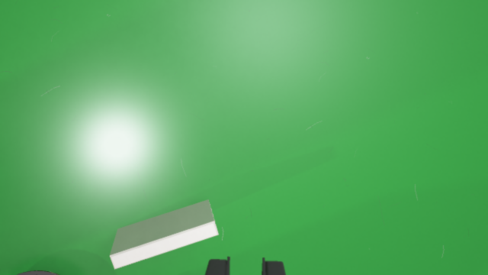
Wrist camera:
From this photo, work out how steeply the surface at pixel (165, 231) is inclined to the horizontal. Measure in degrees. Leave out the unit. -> 90
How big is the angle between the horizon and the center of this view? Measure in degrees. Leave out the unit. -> 76
